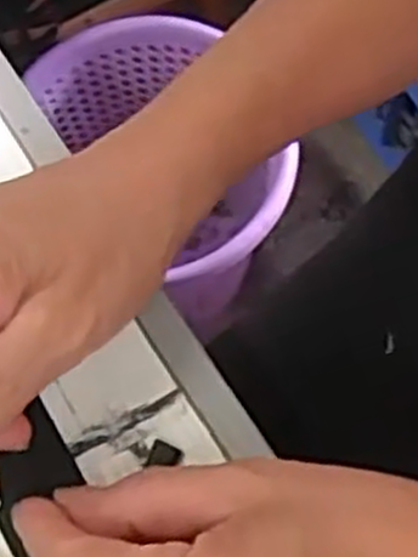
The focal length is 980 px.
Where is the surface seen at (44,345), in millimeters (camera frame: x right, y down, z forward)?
(-48, 19, 284)

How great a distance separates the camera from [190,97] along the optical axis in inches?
13.04

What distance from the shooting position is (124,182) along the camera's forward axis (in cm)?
30.0

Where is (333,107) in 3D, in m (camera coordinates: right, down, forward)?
(0.046, -0.064, 0.362)

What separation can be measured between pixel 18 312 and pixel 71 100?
2.378 feet

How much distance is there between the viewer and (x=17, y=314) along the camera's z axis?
11.17 inches

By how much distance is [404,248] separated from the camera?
0.516 metres

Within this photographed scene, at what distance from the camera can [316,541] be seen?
0.260 meters

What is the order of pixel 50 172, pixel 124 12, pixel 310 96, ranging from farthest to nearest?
pixel 124 12 → pixel 310 96 → pixel 50 172

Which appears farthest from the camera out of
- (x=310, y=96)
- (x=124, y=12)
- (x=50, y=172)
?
(x=124, y=12)

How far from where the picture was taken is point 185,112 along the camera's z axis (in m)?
0.325

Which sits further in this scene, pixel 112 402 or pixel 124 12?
pixel 124 12

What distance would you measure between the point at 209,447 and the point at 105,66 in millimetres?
700

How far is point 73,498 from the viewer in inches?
12.02

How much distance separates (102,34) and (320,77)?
2.047 feet

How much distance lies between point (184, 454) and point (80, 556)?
0.062m

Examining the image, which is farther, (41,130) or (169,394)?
(41,130)

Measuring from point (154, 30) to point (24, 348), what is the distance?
27.75 inches

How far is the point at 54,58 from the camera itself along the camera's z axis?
93.3cm

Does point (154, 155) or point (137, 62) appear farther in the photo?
point (137, 62)

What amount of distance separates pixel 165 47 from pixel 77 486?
0.700 m

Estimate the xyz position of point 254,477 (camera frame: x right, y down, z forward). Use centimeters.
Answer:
(1.3, 5.6, 28.3)

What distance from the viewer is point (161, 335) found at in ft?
1.114
